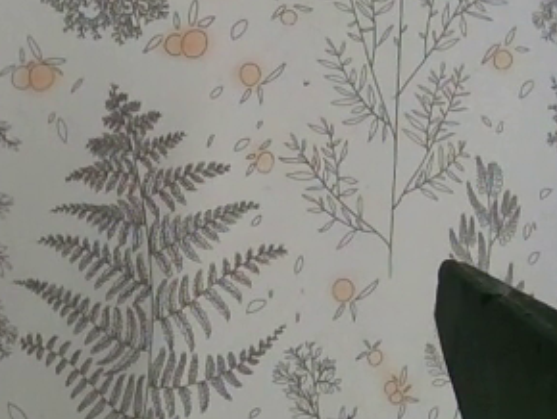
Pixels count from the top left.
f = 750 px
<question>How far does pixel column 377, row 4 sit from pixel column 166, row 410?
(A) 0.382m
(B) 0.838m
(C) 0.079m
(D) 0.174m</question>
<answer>D</answer>
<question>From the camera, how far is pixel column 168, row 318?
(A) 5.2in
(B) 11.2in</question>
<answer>B</answer>
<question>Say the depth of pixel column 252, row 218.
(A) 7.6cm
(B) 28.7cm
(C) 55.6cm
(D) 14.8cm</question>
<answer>B</answer>
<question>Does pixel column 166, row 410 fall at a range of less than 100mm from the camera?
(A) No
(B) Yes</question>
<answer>A</answer>
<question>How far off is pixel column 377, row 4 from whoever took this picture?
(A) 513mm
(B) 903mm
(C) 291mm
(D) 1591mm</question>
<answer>C</answer>
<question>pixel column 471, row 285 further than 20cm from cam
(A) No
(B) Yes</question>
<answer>A</answer>
